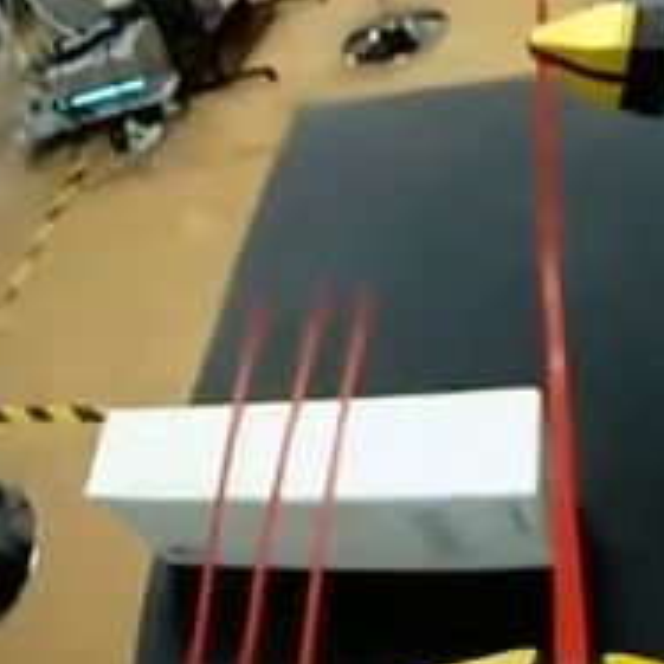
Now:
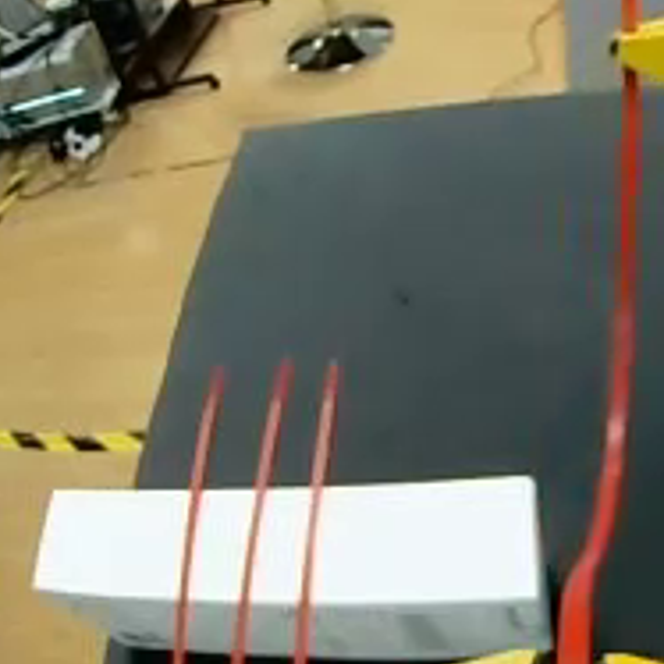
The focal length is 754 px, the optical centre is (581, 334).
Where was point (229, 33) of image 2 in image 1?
[286, 27]
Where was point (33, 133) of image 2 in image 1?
[94, 124]
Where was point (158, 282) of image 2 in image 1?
[217, 265]
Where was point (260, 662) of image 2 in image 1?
[286, 574]
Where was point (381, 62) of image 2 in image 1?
[435, 51]
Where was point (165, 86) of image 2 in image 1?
[224, 79]
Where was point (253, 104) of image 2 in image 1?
[310, 93]
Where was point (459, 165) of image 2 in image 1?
[496, 135]
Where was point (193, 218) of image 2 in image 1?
[252, 204]
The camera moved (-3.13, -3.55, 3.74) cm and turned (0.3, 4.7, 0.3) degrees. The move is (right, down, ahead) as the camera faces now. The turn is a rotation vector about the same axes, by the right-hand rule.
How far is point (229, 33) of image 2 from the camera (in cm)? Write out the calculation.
In image 1: (286, 27)
Lens distortion: too large to triangulate
Estimated depth ≈ 246.6 cm
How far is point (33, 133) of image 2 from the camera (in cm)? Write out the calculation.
In image 1: (94, 124)
Lens distortion: too large to triangulate
Estimated depth ≈ 207.1 cm
